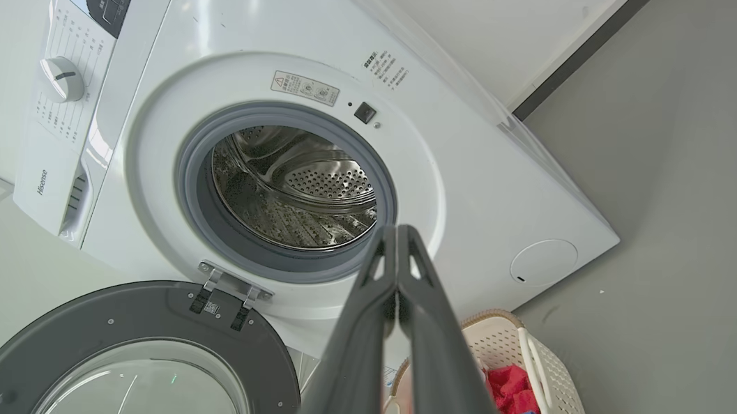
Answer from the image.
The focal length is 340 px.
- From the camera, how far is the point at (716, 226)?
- 17.8in
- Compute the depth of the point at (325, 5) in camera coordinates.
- 14.7in
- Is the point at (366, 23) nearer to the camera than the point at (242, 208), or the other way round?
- the point at (366, 23)
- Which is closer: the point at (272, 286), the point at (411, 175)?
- the point at (411, 175)
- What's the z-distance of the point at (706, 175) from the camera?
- 19.7in
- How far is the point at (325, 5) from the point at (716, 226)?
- 24.0in
